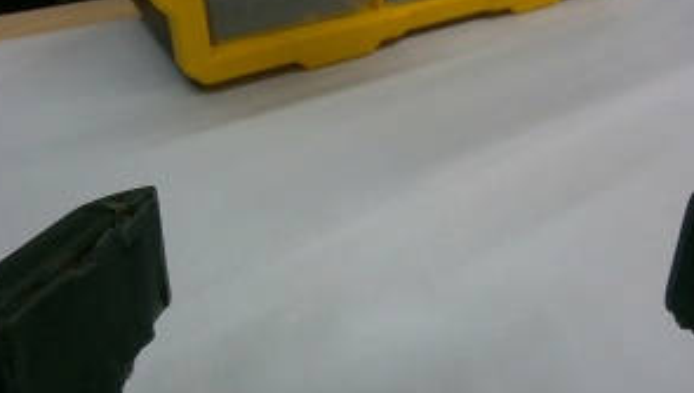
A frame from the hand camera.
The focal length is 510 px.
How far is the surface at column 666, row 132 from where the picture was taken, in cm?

I'd say 29.3 centimetres.

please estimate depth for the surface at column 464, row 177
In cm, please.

It's about 25.9 centimetres away.

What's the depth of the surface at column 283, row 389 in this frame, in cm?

Approximately 17.6 centimetres.

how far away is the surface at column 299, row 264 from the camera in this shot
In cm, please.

21.6 centimetres, roughly.

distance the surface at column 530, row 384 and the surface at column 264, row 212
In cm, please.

My estimate is 13.3 centimetres.

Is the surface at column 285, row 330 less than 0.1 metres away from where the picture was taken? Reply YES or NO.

NO

